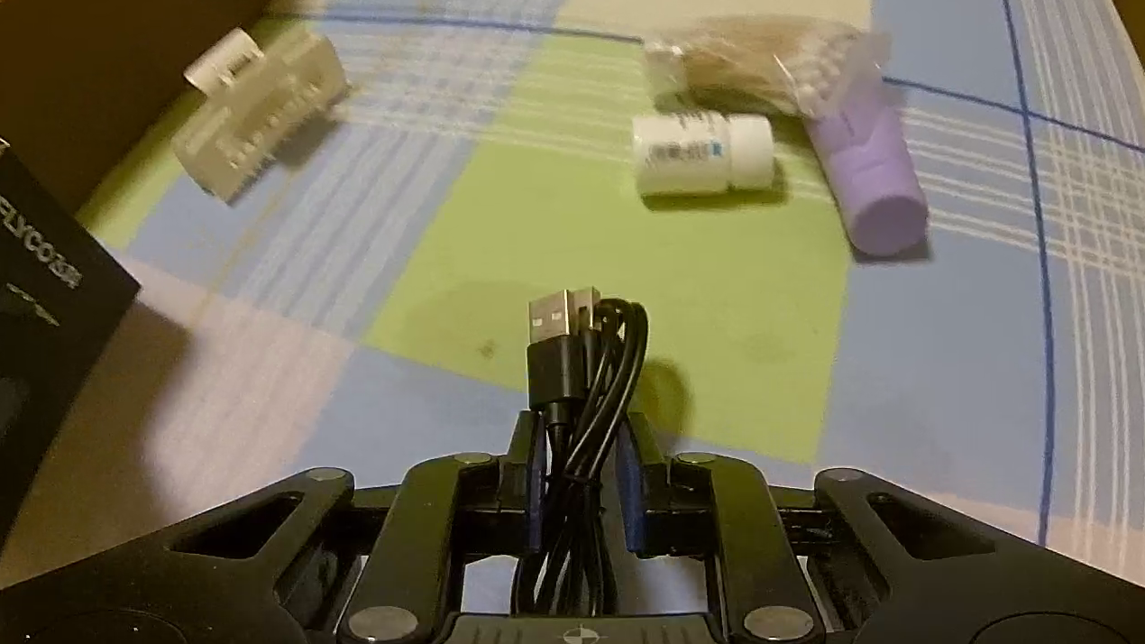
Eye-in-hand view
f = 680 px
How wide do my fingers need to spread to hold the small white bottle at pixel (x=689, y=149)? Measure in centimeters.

~2.8 cm

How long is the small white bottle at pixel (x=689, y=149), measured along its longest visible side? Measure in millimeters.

~48 mm

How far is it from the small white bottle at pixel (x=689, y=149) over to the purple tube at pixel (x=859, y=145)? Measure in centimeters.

~5.8 cm

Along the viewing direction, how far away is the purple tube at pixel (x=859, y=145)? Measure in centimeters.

~20.9 cm

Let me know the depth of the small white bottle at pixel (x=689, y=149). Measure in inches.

~8.7 in

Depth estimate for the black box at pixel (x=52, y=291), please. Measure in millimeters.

~183 mm

